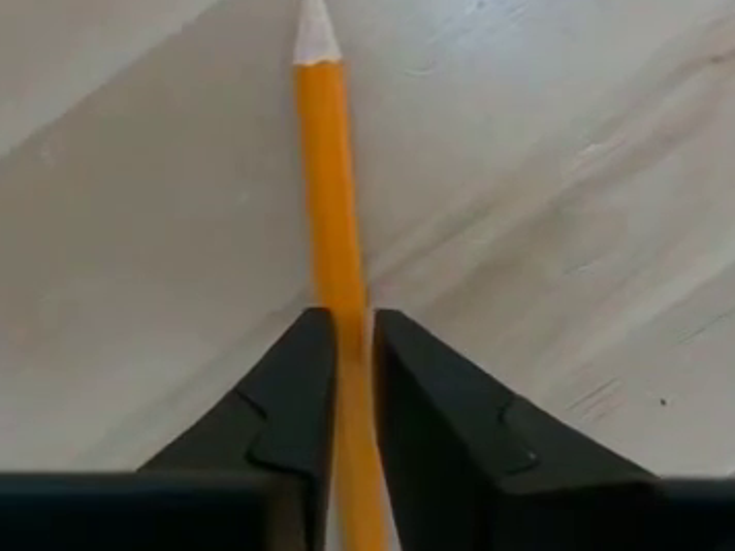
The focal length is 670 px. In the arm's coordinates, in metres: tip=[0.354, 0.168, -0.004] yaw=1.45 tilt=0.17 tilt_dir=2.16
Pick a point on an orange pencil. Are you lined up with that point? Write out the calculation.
Orange pencil: at (333, 159)
Where the gripper would land: (355, 327)
Offset right in the picture ≈ -0.005 m
Offset up in the picture ≈ 0.031 m
Picture right, in the arm's axes = (cos(yaw), sin(yaw)) = (cos(1.45), sin(1.45)) = (0.121, 0.993)
Picture up, in the arm's axes = (-sin(yaw), cos(yaw)) = (-0.993, 0.121)
Move = offset right · picture right + offset up · picture up = -0.005 · (0.121, 0.993) + 0.031 · (-0.993, 0.121) = (-0.031, -0.001) m
Goal = tip + move = (0.354, 0.168) + (-0.031, -0.001) = (0.323, 0.167) m
Distance to move = √((-0.031)² + (-0.001)²) = 0.031 m
Lined up (within 0.02 m)? 0.031 ≥ 0.02, so no
